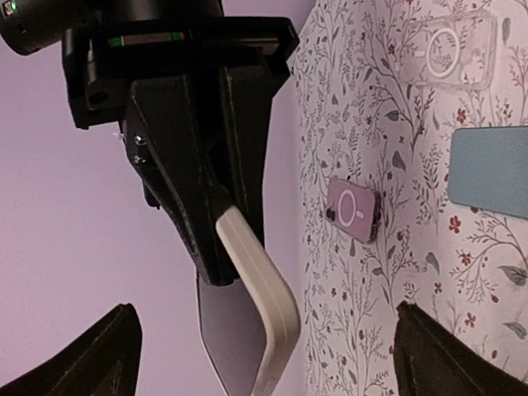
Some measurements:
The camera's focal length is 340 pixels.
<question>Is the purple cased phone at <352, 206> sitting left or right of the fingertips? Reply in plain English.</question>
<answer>Aligning the TCP with the purple cased phone at <352, 206> requires a shift to the right.</answer>
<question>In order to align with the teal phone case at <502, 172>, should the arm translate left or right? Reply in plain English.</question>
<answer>With respect to the fingers, the teal phone case at <502, 172> is located on the right.</answer>
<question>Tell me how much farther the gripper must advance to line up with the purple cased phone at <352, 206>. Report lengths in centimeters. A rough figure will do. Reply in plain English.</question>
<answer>The purple cased phone at <352, 206> lies ahead of the gripper tips, along the gripper axis, by 33 cm.</answer>
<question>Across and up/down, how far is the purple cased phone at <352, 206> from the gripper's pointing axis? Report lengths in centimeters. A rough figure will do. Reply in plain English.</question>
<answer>To center the purple cased phone at <352, 206> on the tool axis, the gripper moves 13 cm to the right and 18 cm down.</answer>
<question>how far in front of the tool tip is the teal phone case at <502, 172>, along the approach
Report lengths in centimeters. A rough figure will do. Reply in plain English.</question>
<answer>Along where the gripper points, the separation between its tips and the teal phone case at <502, 172> is 14 cm.</answer>
